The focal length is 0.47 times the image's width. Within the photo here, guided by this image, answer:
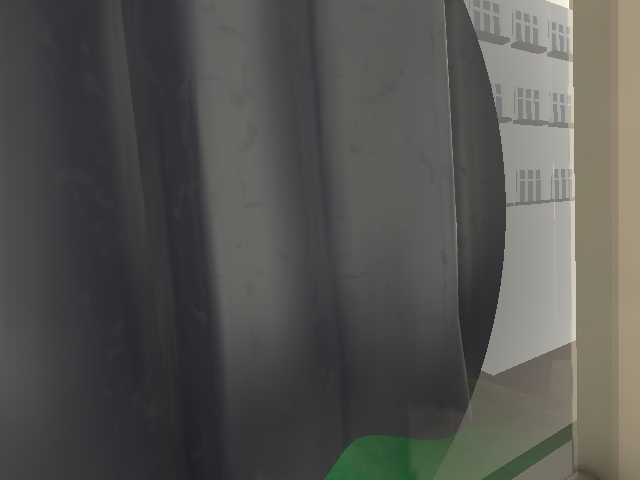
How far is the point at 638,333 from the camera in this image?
0.784ft

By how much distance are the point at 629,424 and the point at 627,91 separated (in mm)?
229

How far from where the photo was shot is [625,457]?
25.3 centimetres

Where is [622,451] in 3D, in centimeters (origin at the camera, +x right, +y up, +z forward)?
(21.8, -15.3, 25.4)

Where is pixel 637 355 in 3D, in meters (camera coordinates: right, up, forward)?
(0.217, -0.079, 0.241)

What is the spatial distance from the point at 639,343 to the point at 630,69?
182mm

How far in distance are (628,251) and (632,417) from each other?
117 mm

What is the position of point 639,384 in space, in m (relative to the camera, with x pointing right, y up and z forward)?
(0.219, -0.099, 0.241)

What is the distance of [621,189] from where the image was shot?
0.239 meters

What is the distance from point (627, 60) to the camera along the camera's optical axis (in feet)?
0.752

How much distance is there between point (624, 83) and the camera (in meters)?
0.232

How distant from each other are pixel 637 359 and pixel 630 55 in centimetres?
20.2

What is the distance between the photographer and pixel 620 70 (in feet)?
0.764

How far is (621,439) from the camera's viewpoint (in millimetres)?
254

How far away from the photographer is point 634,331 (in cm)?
24.1

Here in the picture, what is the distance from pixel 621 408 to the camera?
25.2 centimetres
